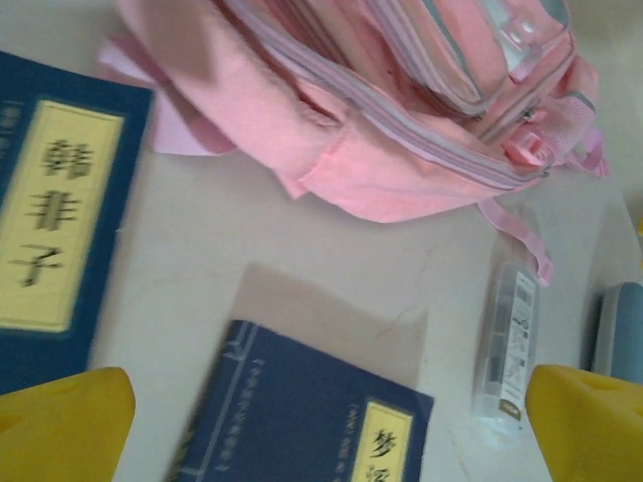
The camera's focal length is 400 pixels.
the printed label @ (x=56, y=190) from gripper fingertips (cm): 13.6
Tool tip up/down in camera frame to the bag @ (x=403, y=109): up
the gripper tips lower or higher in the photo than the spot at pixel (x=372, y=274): lower
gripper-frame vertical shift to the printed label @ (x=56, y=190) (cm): 2.2 up
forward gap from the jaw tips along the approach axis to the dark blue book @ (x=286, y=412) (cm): 6.7
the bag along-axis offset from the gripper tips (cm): 14.0
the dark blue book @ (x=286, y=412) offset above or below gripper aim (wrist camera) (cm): 8.6 down
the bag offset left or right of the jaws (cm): 3.9 right
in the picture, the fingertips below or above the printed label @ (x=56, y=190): below
